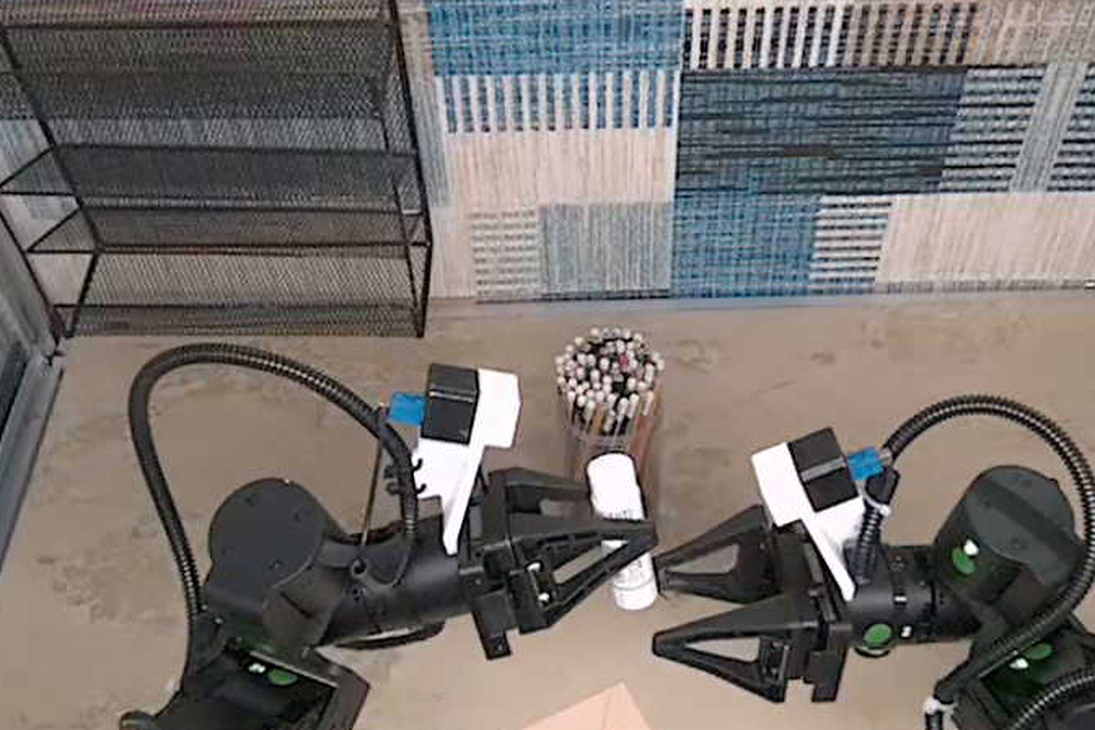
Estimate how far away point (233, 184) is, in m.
1.147
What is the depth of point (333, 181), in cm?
114.7
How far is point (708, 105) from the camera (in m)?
1.094
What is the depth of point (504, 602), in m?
0.626
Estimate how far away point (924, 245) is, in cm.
122.6
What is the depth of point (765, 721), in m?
0.938
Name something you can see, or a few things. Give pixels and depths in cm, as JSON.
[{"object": "black wire mesh shelf", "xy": [170, 152], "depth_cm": 111.4}]
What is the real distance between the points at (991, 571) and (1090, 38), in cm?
62.5
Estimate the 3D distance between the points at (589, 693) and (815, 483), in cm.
39.6
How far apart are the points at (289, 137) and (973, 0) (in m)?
0.602
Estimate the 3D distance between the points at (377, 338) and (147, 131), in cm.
27.8
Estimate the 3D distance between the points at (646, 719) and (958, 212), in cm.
59.1
